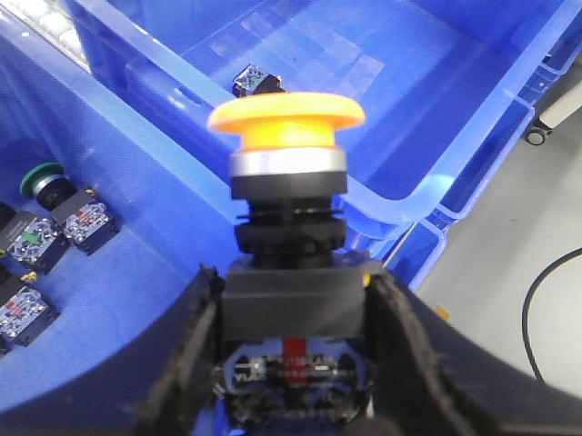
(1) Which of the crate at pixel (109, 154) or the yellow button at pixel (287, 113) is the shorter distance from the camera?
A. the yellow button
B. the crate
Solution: A
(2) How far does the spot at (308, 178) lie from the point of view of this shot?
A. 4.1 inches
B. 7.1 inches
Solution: A
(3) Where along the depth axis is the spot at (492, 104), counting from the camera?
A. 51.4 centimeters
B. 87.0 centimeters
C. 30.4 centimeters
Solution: C
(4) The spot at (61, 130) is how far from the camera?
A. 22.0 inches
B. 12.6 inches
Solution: B
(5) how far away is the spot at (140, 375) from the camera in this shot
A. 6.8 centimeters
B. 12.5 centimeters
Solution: A
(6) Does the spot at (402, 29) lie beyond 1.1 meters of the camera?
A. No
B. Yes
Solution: A
